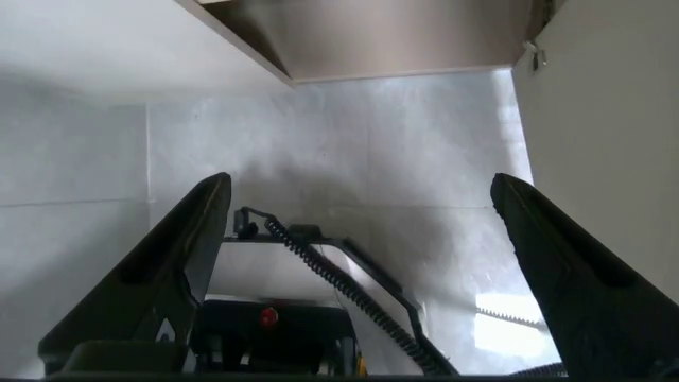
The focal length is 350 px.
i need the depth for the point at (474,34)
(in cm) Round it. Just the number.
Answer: 56
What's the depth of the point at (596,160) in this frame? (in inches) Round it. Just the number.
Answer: 13
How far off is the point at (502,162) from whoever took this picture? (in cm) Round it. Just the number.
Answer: 66
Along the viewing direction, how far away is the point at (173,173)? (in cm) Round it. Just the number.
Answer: 84
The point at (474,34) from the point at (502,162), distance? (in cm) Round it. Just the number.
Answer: 24
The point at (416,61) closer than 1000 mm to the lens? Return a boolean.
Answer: True
